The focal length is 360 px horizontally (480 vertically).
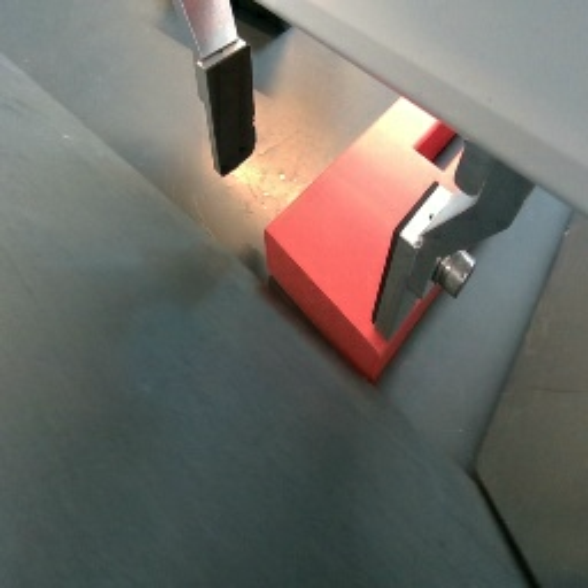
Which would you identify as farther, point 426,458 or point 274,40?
point 274,40

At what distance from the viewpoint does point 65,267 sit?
0.100m

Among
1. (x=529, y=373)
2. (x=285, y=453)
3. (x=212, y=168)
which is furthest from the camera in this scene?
(x=212, y=168)

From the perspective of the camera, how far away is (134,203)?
0.520ft

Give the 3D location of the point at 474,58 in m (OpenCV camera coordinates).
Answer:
(0.032, -0.030, 0.060)

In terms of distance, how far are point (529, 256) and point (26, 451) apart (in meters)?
0.198

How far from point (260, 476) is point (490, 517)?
7.8cm

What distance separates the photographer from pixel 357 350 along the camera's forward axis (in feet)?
0.459

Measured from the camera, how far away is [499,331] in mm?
155

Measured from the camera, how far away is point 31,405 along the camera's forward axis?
0.065 m

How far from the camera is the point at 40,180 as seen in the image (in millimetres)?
132

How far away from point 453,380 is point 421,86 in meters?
0.106

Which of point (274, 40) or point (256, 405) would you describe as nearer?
point (256, 405)

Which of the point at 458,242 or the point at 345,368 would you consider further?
the point at 345,368

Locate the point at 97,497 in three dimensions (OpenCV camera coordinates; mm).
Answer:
(-31, 25, 59)

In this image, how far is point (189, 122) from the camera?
0.225m

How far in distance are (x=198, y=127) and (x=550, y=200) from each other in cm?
20.1

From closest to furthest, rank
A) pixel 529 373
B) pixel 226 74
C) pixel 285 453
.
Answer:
pixel 285 453
pixel 529 373
pixel 226 74

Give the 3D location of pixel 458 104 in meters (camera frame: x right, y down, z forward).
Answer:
(0.031, -0.026, 0.064)

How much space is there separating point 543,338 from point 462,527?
0.240 feet

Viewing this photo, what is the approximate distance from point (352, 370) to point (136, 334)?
0.263 ft

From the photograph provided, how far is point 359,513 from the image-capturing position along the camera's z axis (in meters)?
0.084

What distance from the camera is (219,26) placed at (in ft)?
0.488
